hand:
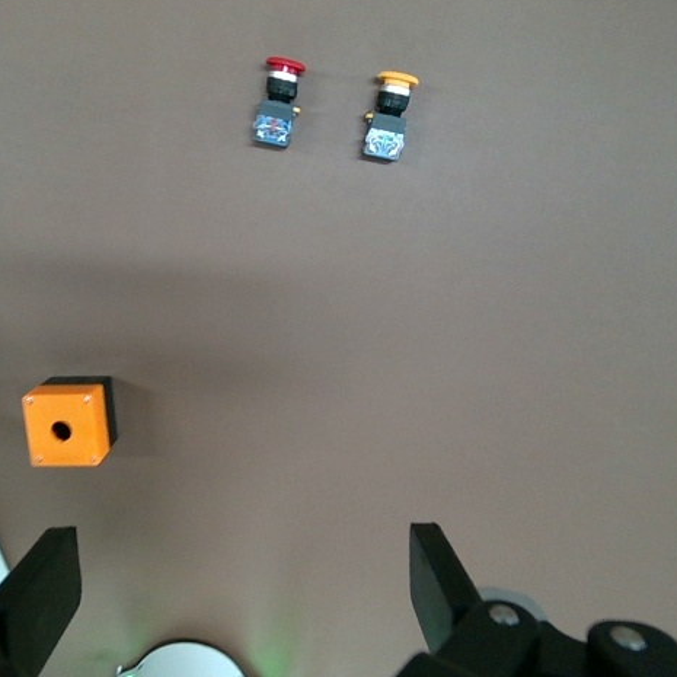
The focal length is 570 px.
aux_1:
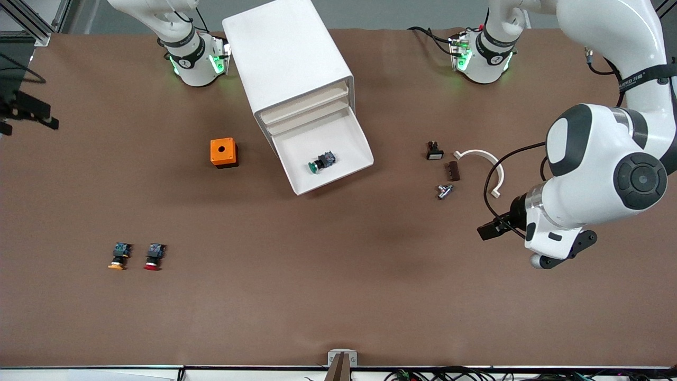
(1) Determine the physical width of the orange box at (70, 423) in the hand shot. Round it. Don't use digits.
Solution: Eight centimetres
